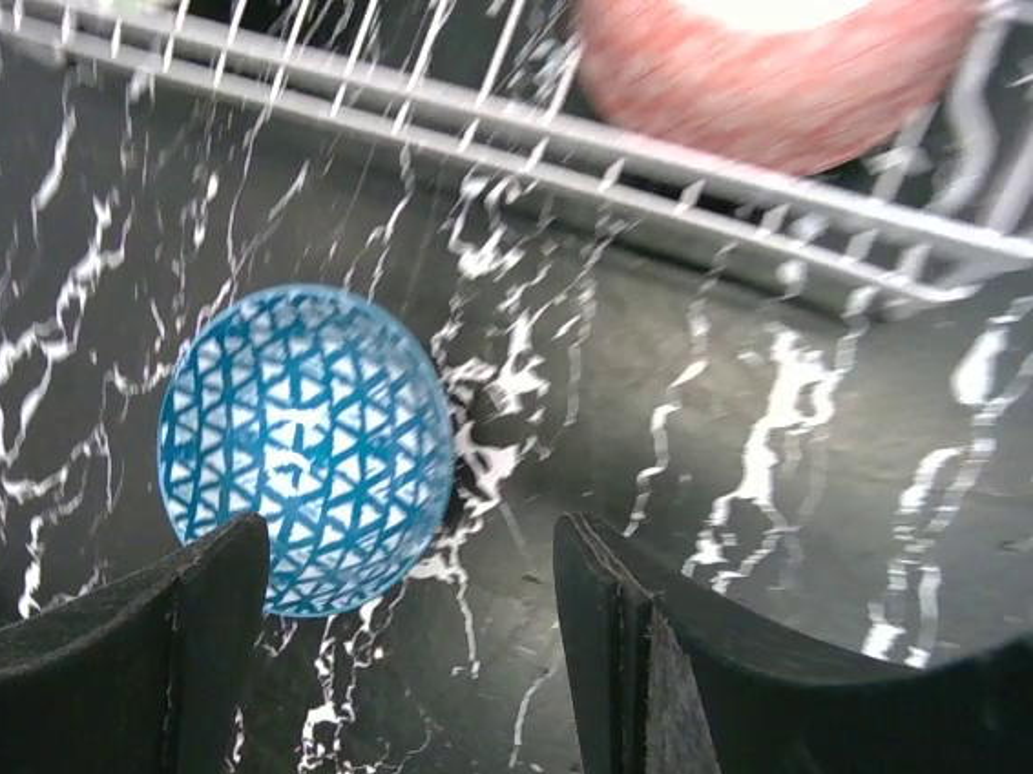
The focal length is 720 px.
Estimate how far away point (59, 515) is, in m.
0.36
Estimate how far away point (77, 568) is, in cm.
35.4
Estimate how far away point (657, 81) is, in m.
0.20
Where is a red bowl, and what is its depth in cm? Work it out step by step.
Pixel: (787, 86)
Edges: (584, 87), (942, 87)
Size in pixels = 942 - 584 = 358 px
Real size ~ 10.0 cm
Depth = focal length * real size / size in pixels = 720 * 10.0 / 358 = 20.1 cm
